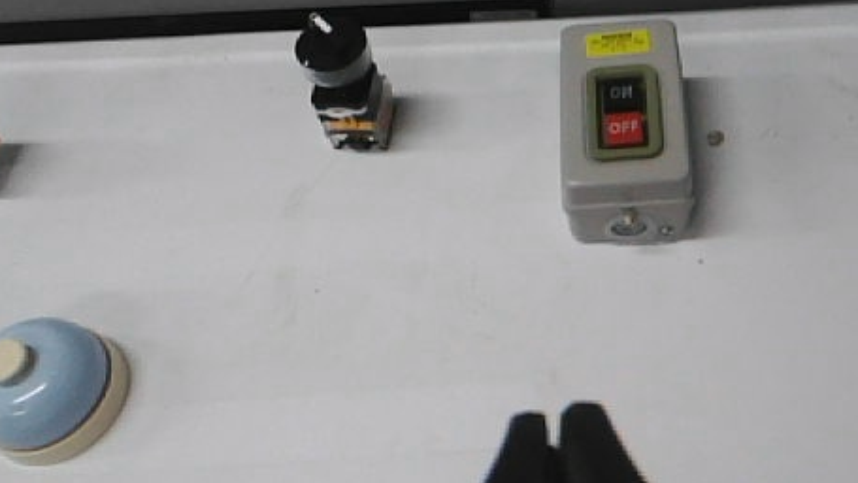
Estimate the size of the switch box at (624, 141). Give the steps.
Physical span ≈ 10.5 cm
Opposite edges: (620, 24), (629, 241)
Span in pixels = √((629 - 620)² + (241 - 24)²) = 217 px
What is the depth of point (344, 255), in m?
0.450
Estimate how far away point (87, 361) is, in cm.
40.2
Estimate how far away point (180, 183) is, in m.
0.482
